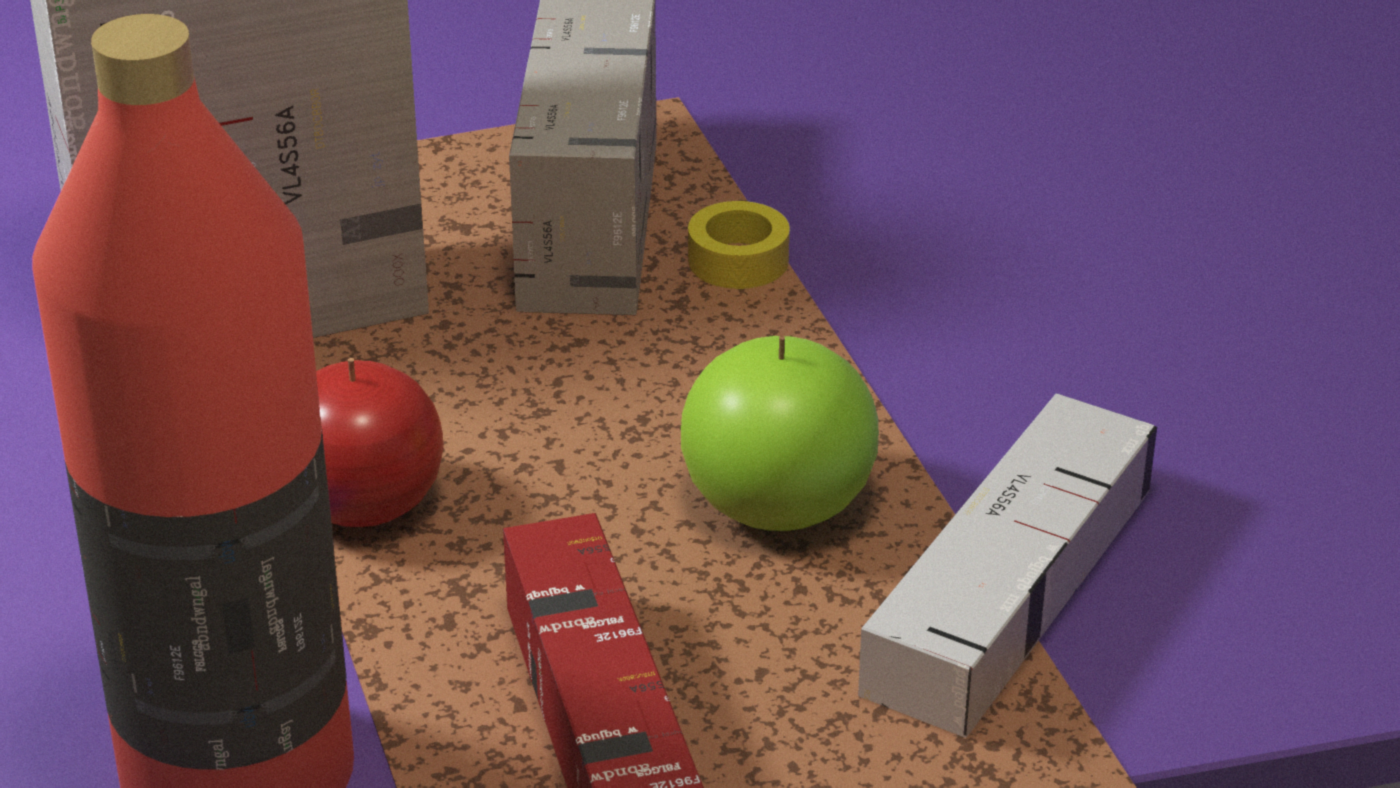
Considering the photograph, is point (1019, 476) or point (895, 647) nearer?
point (895, 647)

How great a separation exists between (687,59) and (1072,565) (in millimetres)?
484

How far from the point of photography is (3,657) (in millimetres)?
1078

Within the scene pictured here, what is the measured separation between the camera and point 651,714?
3.235 ft

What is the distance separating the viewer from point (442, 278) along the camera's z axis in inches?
51.08

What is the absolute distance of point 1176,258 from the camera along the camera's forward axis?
1.32 meters

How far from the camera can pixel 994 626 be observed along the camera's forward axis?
1.04 meters

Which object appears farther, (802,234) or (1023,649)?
(802,234)

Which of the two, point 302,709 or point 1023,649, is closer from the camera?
point 302,709

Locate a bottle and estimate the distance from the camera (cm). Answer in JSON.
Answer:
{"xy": [193, 438], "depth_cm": 88.5}

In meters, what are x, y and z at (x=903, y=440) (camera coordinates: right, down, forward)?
(0.089, 0.020, 1.193)

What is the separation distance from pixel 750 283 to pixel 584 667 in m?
0.33

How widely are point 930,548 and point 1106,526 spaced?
0.09 m

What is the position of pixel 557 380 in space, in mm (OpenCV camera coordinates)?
(-65, -6, 1230)

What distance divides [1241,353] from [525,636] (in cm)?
38.7

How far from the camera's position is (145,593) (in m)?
0.92

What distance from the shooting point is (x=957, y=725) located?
103.7 centimetres

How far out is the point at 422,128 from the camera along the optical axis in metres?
1.42
